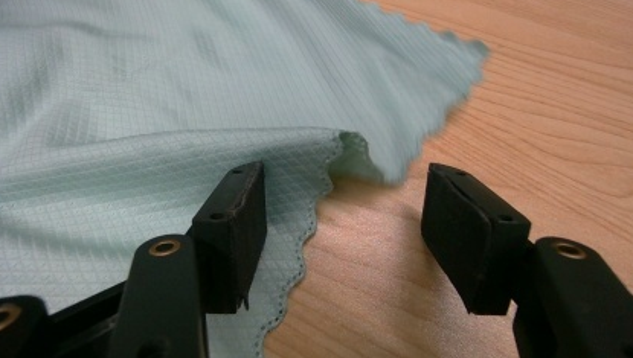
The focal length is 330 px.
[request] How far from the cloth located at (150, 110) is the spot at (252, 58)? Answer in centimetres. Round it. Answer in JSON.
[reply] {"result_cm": 5}
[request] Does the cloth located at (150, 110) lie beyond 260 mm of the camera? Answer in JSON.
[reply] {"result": false}
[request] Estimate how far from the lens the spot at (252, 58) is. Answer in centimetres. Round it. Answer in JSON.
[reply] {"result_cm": 14}
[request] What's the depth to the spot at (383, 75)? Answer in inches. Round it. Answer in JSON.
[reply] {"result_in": 6}
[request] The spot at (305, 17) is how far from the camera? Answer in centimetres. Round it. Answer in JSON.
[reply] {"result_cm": 16}
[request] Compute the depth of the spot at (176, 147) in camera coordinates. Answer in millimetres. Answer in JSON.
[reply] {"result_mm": 100}
